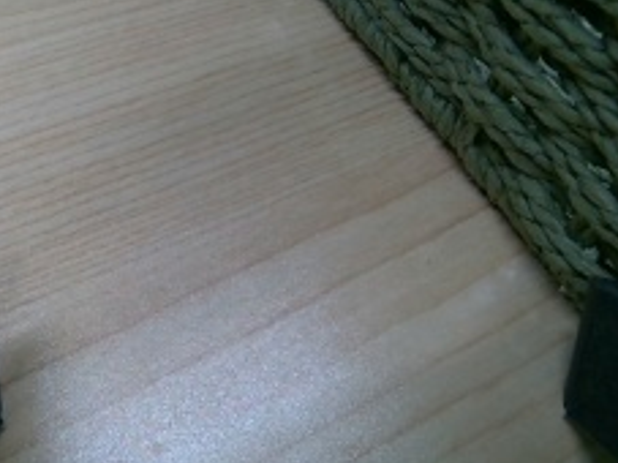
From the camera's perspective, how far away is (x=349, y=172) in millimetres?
165

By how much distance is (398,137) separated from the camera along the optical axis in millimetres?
173

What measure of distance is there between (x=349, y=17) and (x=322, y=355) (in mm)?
105

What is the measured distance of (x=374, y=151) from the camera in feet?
0.557

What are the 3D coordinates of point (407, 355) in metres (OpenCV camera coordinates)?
(0.023, 0.030, 0.144)

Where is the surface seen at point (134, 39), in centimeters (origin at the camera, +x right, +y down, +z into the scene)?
(-5.2, -5.7, 17.3)

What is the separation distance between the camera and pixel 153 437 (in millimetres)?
124

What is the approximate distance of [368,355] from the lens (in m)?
0.142

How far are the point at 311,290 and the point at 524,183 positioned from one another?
6.0 centimetres

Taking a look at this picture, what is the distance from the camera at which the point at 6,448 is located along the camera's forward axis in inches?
4.62

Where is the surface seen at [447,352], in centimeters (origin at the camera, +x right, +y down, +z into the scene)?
(3.3, 2.9, 14.6)

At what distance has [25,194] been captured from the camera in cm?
14.4

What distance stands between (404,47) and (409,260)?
0.203 ft

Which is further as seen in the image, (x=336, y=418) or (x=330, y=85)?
(x=330, y=85)

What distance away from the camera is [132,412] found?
126 millimetres

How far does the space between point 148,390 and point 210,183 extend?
56 mm

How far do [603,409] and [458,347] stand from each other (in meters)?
0.038

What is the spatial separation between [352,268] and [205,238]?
38mm

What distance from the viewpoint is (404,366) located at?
143 millimetres

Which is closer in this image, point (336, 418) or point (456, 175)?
point (336, 418)
